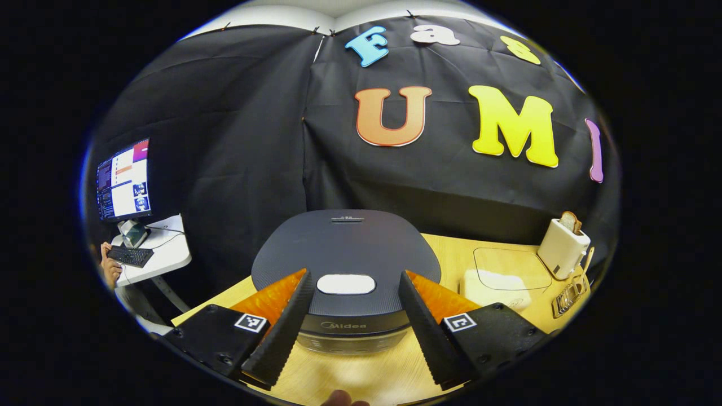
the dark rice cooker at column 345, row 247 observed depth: 0.19 m
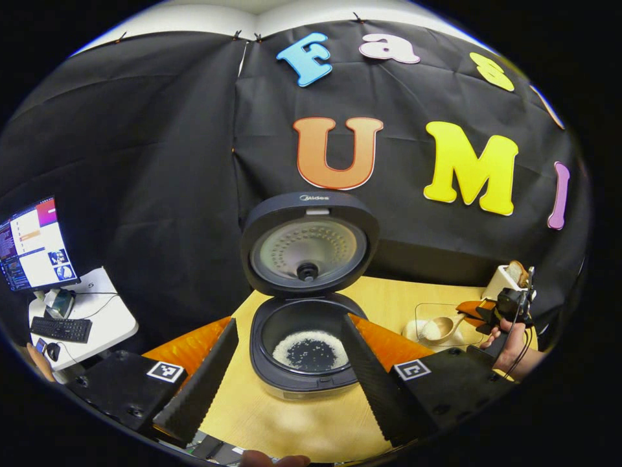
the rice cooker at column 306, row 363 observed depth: 0.32 m
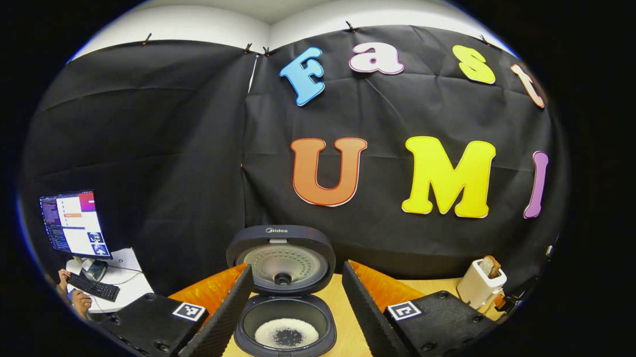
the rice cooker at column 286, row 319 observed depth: 0.34 m
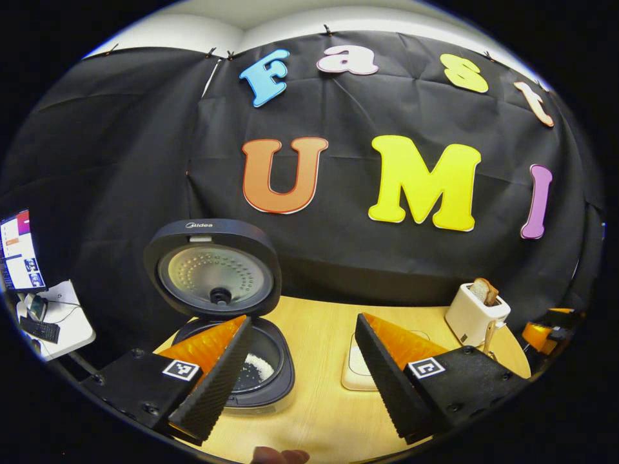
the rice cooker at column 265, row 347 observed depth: 0.32 m
